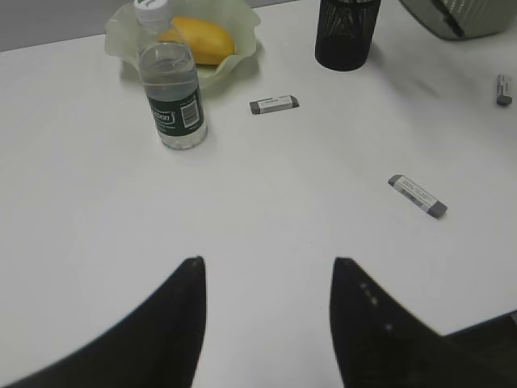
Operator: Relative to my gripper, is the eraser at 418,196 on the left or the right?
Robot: Right.
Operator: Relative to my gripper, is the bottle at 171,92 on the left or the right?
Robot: Left.
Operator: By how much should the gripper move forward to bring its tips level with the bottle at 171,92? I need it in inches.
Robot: About 12.7in.
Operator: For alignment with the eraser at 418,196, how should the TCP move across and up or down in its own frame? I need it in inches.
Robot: Right: 6.5in / down: 3.7in.
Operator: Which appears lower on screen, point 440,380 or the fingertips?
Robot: Point 440,380.
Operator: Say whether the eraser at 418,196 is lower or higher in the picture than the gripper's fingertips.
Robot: Higher.
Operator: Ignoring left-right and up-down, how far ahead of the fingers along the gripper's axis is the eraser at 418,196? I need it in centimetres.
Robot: About 29.3cm.
